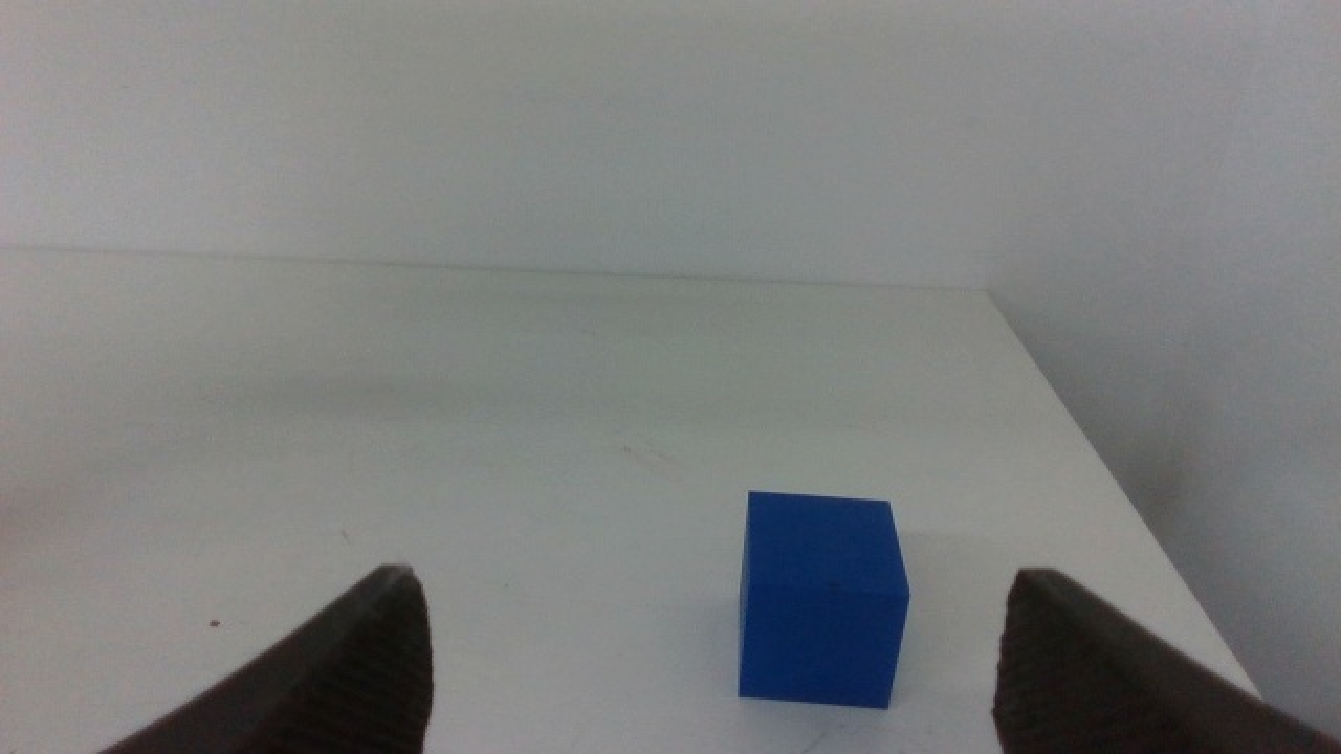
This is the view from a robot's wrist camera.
What would you say the width of the blue cube seen at <822, 572> is? Roughly is fine.
=> 5cm
Where along the depth axis is the blue cube seen at <822, 572>, counting from the camera? Roughly is fine.
=> 29cm
